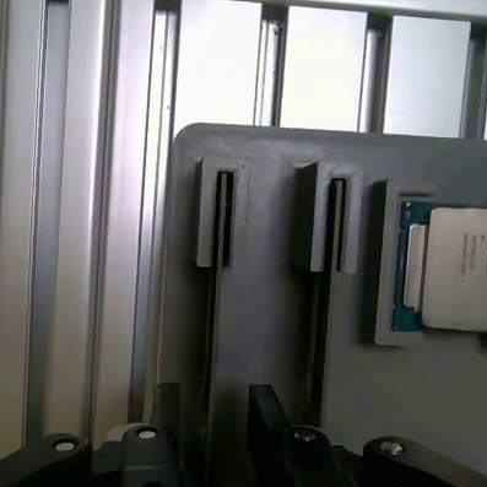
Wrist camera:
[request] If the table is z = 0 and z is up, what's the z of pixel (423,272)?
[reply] It's 0.021 meters up.
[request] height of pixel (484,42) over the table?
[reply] It's 0.000 meters up.
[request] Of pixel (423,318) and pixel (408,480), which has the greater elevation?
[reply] It's pixel (408,480).
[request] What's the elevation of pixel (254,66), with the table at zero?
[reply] It's 0.000 meters up.
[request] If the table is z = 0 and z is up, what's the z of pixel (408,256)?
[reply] Its height is 0.021 meters.
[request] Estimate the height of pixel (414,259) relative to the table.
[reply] It's 0.021 meters up.
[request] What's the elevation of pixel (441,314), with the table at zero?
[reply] It's 0.021 meters up.
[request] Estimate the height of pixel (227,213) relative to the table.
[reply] Its height is 0.027 meters.
